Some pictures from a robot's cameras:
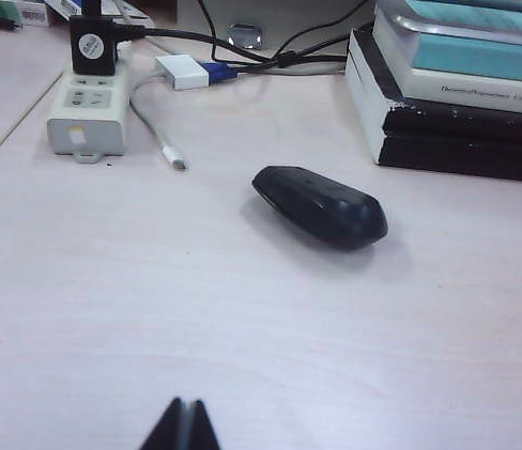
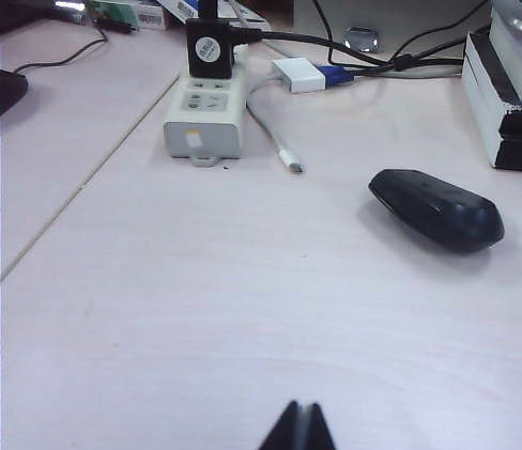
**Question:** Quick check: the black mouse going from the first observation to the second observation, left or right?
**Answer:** right

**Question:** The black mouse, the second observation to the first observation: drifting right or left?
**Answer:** left

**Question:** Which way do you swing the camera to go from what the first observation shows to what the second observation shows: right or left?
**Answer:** left

